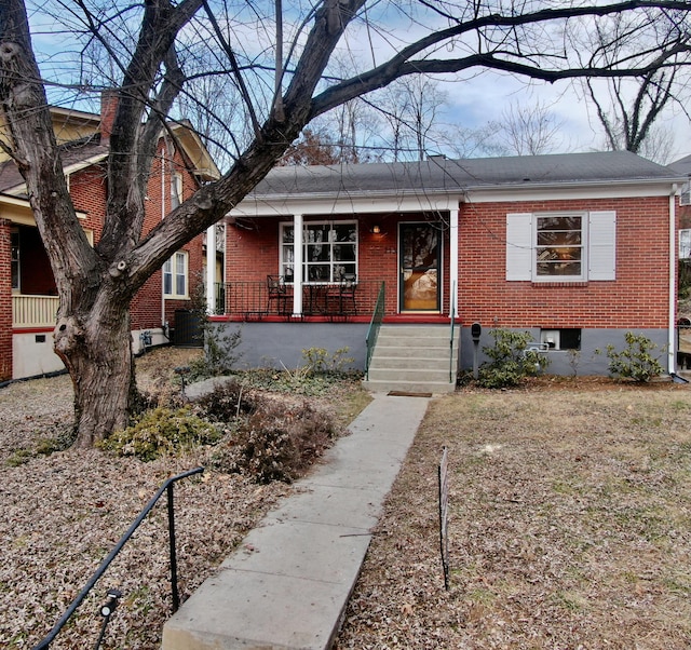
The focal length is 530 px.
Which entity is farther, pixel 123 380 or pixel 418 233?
pixel 418 233

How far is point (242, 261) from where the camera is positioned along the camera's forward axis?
12.9 meters

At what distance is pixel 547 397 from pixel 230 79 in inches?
255

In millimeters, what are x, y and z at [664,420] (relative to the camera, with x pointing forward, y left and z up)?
(6586, -3983, -1193)

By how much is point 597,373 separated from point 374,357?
4.59 metres

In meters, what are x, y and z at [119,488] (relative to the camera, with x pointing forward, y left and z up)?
(4.27, 1.83, -1.33)

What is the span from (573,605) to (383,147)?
448cm

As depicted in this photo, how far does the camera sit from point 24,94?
4.83m

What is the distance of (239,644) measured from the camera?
7.74 feet

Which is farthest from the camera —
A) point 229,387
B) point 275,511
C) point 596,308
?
point 596,308

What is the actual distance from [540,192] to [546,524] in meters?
8.61

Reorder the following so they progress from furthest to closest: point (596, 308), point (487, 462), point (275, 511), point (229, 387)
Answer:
1. point (596, 308)
2. point (229, 387)
3. point (487, 462)
4. point (275, 511)

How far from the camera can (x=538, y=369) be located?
10.5 meters

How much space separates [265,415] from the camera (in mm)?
5453

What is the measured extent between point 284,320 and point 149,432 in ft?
20.3

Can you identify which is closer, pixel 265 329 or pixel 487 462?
pixel 487 462

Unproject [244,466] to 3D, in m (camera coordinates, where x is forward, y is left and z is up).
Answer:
(4.69, 0.90, -1.26)

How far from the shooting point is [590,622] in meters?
2.60

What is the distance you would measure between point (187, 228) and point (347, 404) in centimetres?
408

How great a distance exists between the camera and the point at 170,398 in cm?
650

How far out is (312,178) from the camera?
492 inches

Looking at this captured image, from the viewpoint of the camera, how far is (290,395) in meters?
8.58

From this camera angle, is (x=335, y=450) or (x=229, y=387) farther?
(x=229, y=387)
